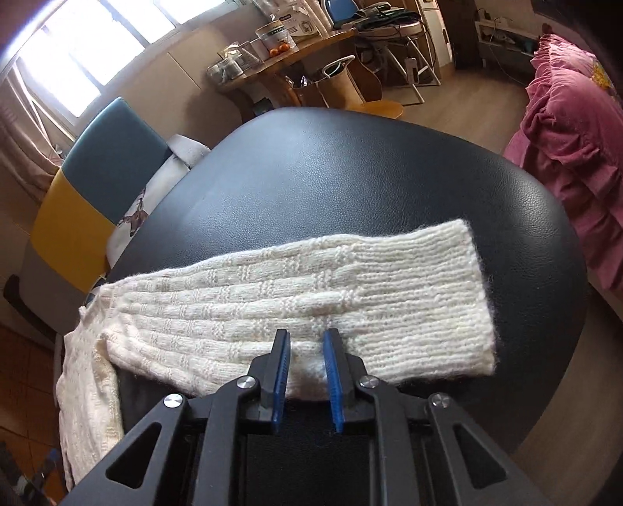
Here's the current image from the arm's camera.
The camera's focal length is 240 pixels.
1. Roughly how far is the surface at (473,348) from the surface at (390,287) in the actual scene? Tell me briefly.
Looks like 5.8 centimeters.
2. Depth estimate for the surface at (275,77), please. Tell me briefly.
Estimated at 61.5 centimeters.
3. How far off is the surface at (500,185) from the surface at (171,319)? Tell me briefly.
Best guess: 30.1 centimeters.
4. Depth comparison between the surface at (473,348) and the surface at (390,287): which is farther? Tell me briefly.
I think the surface at (390,287).
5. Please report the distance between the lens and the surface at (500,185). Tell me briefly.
Somewhere near 12.2 centimeters.
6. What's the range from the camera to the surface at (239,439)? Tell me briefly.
About 5.5 centimeters.
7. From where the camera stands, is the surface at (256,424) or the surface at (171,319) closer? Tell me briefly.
That would be the surface at (256,424).
